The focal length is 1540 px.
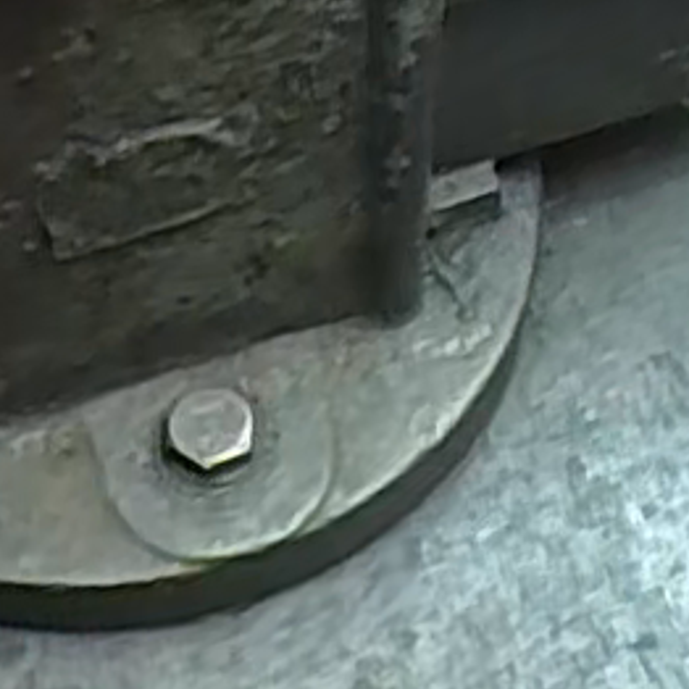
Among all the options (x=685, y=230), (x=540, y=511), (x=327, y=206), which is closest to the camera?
(x=327, y=206)

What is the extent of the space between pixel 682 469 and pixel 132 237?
0.596ft

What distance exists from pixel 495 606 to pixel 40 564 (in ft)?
0.40

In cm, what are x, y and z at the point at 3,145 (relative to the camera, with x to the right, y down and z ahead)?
(-7.2, -4.2, 32.8)

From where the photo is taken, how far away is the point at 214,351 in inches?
16.53

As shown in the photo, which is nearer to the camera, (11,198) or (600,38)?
(11,198)

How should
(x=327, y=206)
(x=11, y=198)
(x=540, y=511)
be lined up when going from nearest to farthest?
(x=11, y=198)
(x=327, y=206)
(x=540, y=511)

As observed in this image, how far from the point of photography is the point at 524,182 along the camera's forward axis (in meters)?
0.46

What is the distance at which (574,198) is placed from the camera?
19.72 inches

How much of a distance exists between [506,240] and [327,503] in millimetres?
96

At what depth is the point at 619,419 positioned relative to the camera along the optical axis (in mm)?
456

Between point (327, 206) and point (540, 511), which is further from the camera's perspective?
point (540, 511)

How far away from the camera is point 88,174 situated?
1.129 feet

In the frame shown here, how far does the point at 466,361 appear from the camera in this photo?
1.407 ft

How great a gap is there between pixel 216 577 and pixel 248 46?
158mm

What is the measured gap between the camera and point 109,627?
422 mm

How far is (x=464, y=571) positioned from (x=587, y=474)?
0.158 feet

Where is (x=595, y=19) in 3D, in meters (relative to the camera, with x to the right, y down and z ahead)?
(0.066, -0.086, 0.399)

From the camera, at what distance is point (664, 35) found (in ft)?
1.37

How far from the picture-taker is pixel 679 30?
42.0 cm

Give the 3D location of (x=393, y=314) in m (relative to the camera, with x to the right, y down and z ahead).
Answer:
(0.014, -0.009, 0.432)

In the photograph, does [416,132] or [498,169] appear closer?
[416,132]
